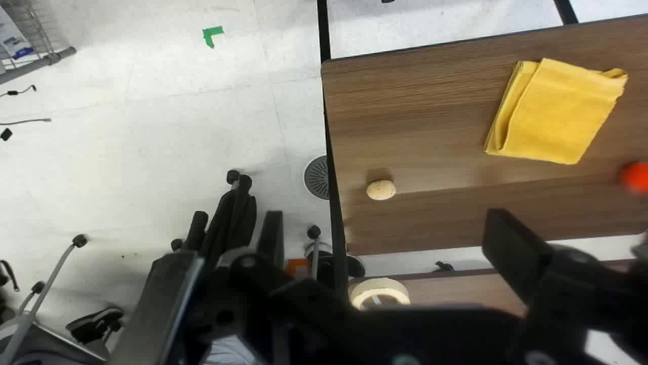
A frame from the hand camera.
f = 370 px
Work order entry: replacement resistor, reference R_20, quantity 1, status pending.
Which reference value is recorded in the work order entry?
R_20

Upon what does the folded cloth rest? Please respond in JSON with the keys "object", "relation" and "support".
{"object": "folded cloth", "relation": "on", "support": "table"}

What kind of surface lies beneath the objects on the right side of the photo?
A brown wood-grain tabletop

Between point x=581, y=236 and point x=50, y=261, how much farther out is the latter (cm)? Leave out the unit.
112.9

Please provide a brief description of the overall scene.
The photo looks down on a brown wood-grain table holding a folded yellow cloth, a small beige rounded object and a red-orange object at the right edge. To the left is a pale floor with a piece of green tape and a round grate. Dark gripper parts occupy the lower portion of the view.

